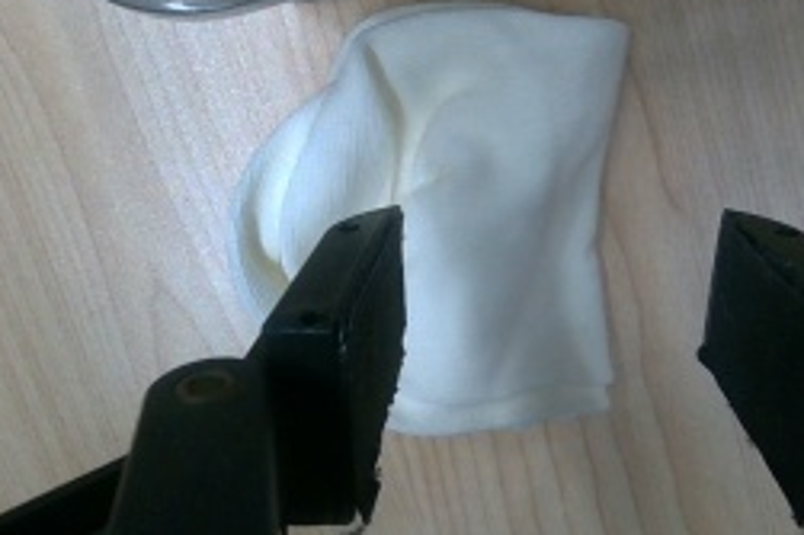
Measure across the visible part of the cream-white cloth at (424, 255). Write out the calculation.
Actual size ≈ 10.0 cm
Opposite edges: (416, 430), (436, 8)
Size in the image = √((436 − 416)² + (430 − 8)²) = 422 px
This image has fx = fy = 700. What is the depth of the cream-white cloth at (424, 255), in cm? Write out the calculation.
Depth = focal length × actual size ÷ size in the image = 700 × 10.0 ÷ 422 = 16.6 cm
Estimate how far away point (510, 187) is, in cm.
16.0
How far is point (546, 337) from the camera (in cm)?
16.9
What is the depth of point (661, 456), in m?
0.18
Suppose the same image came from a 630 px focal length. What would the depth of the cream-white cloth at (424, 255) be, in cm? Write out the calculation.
Depth = focal length × actual size ÷ size in the image = 630 × 10.0 ÷ 422 = 14.9 cm
